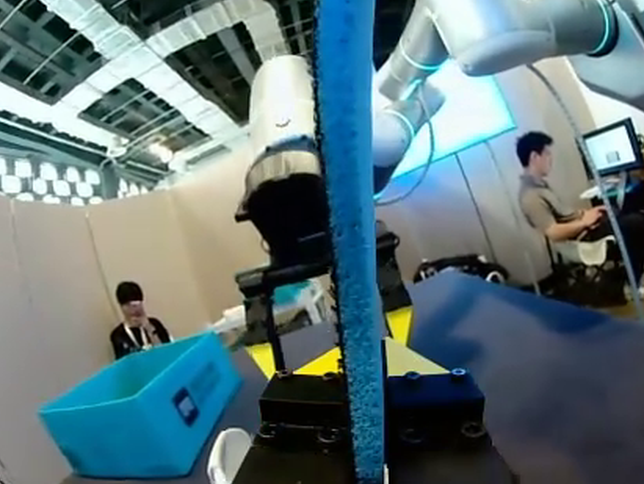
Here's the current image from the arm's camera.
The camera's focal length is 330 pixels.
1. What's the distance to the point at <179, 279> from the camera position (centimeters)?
263.5
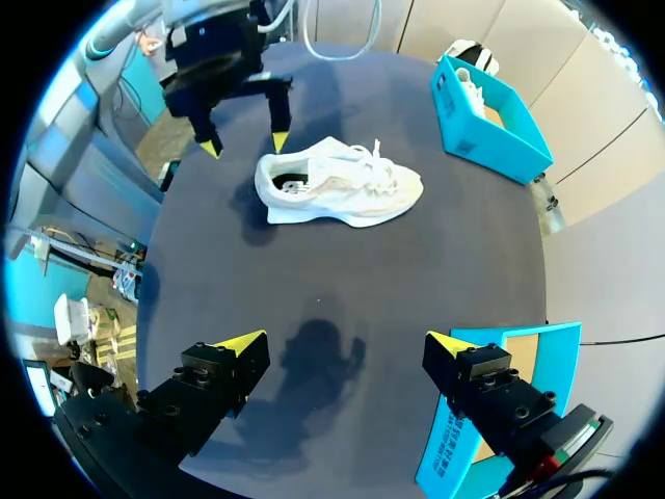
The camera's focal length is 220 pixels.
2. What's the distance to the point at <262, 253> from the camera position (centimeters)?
35.9
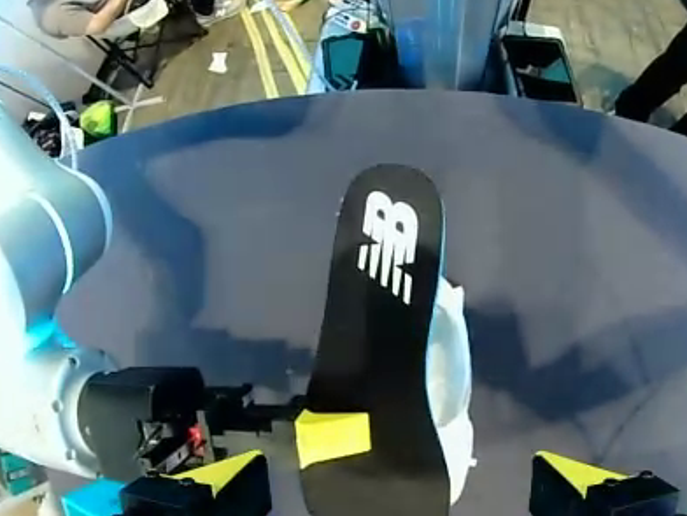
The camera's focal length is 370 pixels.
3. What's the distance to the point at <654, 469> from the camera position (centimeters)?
32.6
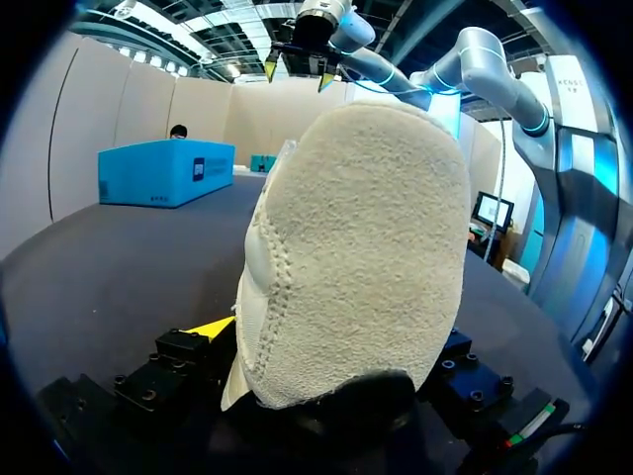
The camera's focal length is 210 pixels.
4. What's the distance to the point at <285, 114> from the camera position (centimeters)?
210.4
